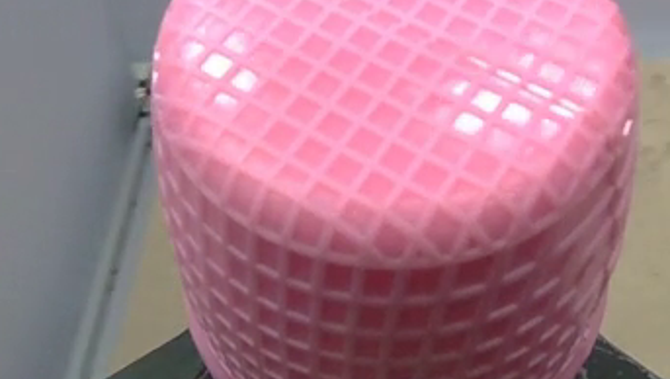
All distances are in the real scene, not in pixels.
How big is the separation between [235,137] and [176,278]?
0.63 metres

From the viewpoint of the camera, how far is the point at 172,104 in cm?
7.3

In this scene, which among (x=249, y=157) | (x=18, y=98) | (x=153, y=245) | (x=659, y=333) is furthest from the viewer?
(x=153, y=245)

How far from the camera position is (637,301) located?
1.979 feet

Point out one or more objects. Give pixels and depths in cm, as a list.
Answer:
- pink microphone (397,186): 6.5 cm

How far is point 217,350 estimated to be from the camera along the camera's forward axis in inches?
3.46

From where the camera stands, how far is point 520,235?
6.6cm

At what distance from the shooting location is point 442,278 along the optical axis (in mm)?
66

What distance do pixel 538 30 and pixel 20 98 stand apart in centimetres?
63.7

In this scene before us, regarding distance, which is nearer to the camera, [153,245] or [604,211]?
[604,211]

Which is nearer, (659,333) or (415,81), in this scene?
(415,81)

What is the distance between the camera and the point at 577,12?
72mm

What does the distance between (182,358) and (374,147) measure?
1.83 inches

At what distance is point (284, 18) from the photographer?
0.07 m

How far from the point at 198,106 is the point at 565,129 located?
0.03 meters

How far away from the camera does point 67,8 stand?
730 millimetres

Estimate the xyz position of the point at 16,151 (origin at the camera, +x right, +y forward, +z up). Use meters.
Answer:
(-0.230, 0.650, 0.029)

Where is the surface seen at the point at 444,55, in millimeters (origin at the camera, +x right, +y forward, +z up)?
(9, 71, 11)
